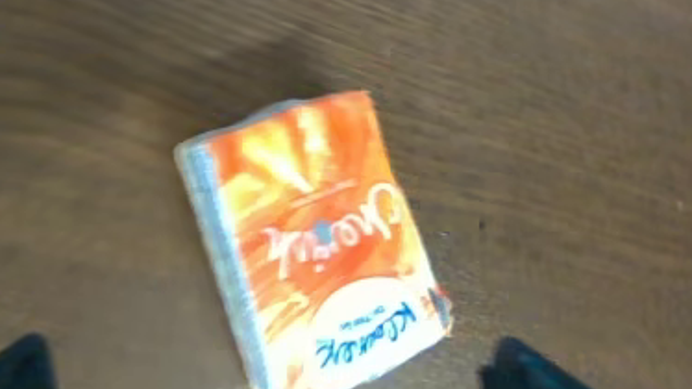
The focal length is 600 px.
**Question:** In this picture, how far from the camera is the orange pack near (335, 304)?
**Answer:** 15.3cm

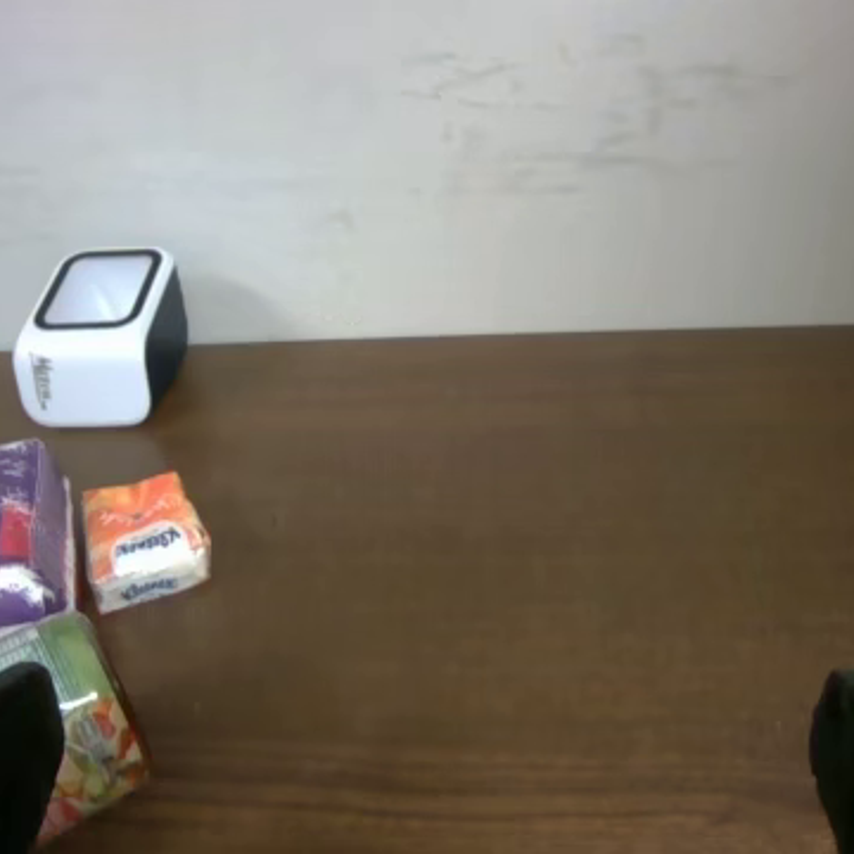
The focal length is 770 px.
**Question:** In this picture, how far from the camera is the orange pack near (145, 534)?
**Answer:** 36.9cm

